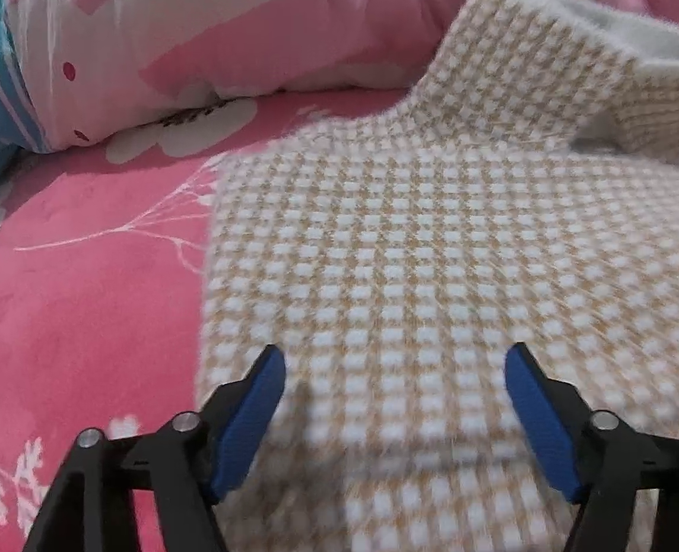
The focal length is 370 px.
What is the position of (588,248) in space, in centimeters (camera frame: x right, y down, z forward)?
(12.4, -1.3, 15.3)

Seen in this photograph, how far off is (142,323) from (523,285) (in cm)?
19.6

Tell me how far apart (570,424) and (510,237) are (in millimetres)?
116

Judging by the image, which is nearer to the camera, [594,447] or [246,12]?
[594,447]

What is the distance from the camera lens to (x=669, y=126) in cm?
16.6

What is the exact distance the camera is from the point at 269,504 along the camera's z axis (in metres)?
0.11

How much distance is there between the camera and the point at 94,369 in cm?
16.8

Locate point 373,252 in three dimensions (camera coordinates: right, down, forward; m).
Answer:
(0.016, -0.011, 0.171)

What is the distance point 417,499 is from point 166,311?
0.15 m

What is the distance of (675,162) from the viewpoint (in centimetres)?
18.4

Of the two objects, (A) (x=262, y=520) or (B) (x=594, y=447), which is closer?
(B) (x=594, y=447)

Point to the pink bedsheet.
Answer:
[67, 266]

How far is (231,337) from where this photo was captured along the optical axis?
0.489 feet

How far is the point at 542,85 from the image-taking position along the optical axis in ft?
0.60

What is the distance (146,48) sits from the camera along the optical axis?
0.735 ft

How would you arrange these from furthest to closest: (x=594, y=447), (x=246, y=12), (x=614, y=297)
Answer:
(x=246, y=12)
(x=614, y=297)
(x=594, y=447)

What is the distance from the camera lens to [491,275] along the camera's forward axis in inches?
6.13

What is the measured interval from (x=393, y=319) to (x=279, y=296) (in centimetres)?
5.0
